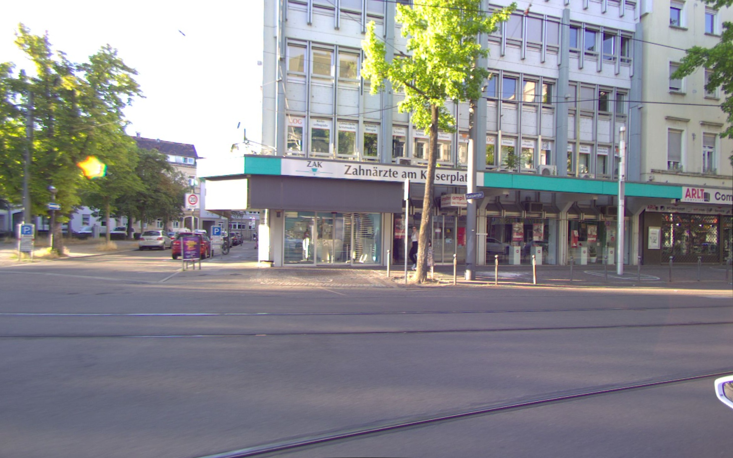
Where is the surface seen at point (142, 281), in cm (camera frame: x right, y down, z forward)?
(-626, 131, 1036)

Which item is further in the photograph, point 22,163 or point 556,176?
point 22,163

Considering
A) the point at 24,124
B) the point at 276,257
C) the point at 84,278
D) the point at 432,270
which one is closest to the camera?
the point at 84,278

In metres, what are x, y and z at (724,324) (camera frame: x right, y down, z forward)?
(5.94, 1.50, 6.30)

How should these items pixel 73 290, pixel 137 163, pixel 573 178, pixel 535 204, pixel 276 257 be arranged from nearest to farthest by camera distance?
pixel 73 290, pixel 276 257, pixel 573 178, pixel 535 204, pixel 137 163

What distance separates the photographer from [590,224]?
20.1m

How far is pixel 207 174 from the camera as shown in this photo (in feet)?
46.5

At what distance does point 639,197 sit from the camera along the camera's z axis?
1932cm

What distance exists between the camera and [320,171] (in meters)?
13.5

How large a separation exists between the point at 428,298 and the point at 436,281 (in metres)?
3.54

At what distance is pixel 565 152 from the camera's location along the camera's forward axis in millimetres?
19155

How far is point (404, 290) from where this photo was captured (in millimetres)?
9822

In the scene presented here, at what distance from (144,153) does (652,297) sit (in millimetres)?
39806

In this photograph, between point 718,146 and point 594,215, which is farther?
point 718,146

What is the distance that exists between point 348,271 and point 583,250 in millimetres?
16217

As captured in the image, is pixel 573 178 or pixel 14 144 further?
pixel 14 144

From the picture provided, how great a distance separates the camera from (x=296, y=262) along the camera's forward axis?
15.5 metres

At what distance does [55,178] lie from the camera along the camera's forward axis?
64.2 feet

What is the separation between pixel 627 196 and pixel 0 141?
32.6 meters

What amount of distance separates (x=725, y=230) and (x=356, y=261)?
76.5 feet

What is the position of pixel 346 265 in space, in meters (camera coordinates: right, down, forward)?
(-0.89, 1.27, 14.71)

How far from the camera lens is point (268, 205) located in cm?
1522

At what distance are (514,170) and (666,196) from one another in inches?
357
